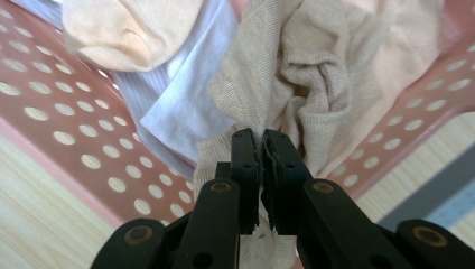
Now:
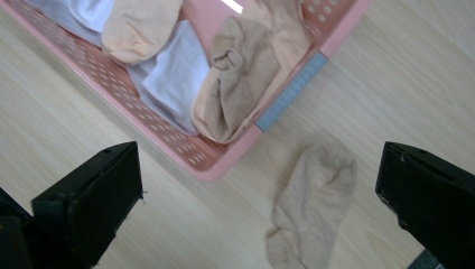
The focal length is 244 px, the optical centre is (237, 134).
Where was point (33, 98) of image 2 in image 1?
out of view
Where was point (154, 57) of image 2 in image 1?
[162, 67]
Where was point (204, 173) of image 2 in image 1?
out of view
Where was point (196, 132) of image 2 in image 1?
hidden
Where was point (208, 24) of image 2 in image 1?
out of view
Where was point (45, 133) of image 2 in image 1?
out of view
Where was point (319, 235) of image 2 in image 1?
out of view
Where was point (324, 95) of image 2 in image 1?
[436, 140]
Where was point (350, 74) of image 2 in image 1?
out of view
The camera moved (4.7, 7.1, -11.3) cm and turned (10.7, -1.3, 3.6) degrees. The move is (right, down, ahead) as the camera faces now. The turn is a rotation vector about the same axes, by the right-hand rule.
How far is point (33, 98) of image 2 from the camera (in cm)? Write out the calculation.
In image 1: out of view, so can't triangulate
Estimated depth ≈ 29.0 cm
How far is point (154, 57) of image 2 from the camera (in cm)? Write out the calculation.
In image 1: (162, 67)
Lens distortion: small
Corrected for the turn = (162, 67) rotated by (-10.7, 1.3, -3.6) degrees = (168, 119)
Parallax in y = 119 − 57 = 62 px
Pixels from centre = 119 − 134 = -15 px
Depth = (focal length × move down − pixels from centre × move ahead) / parallax = (244 × 7.1 − (-15) × (-11.3)) / 62 = (1732.4 − 169.5) / 62 = 1562.9 / 62 = 25.2 cm
